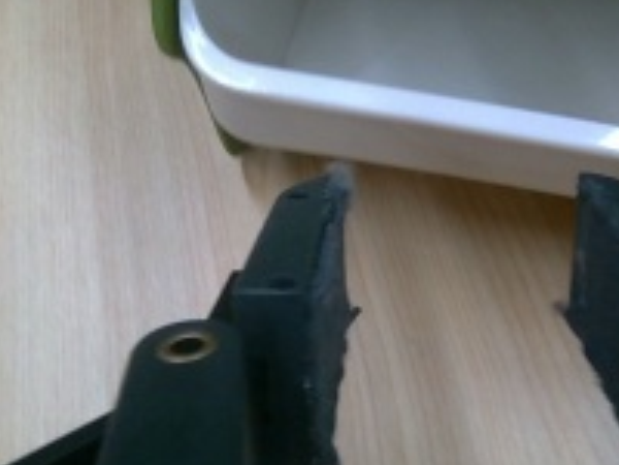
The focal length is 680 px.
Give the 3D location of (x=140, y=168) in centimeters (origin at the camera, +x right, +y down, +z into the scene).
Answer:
(-4.6, -1.8, 19.3)

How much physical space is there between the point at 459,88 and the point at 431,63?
0.012 m

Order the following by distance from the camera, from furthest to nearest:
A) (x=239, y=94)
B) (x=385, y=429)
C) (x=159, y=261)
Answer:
(x=159, y=261)
(x=385, y=429)
(x=239, y=94)

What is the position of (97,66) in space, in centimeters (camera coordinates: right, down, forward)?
(-6.3, -5.0, 21.0)

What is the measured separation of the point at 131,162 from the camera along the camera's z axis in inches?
7.64

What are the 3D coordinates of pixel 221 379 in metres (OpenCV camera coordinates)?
(-0.008, 0.014, 0.066)

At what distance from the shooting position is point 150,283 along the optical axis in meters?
0.178

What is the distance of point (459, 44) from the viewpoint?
0.199 meters

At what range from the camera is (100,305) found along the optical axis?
0.579 feet

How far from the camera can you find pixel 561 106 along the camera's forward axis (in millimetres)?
187

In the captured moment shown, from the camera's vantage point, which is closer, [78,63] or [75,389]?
[75,389]

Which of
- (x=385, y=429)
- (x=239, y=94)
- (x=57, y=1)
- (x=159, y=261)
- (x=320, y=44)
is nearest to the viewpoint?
(x=239, y=94)

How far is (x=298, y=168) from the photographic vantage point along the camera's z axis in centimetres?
19.0

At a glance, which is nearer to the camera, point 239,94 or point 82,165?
point 239,94

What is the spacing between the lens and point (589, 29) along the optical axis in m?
0.200

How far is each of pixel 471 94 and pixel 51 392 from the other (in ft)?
0.435

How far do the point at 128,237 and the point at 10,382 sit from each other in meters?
0.043

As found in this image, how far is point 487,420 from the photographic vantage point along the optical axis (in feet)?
0.515

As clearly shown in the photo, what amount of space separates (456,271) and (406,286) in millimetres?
14

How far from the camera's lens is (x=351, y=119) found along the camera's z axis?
12.4cm

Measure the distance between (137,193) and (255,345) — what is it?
0.409 feet

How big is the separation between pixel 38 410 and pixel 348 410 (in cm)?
7.0
